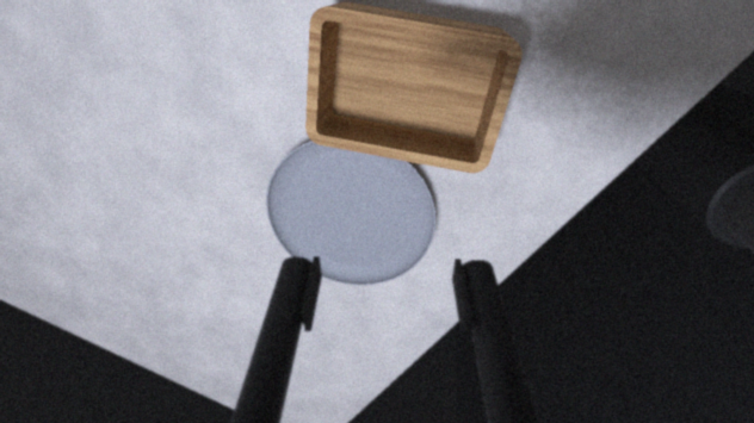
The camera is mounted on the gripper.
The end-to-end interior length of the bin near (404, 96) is 13.0 cm.
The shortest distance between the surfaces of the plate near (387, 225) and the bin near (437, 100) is 0.6 cm.
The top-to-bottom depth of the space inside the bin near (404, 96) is 5.4 cm.
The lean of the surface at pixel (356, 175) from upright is 90°.
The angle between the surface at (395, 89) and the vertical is 90°.
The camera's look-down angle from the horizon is 58°.
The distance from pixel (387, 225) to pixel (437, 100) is 14.2 cm.
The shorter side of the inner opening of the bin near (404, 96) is 8.3 cm.
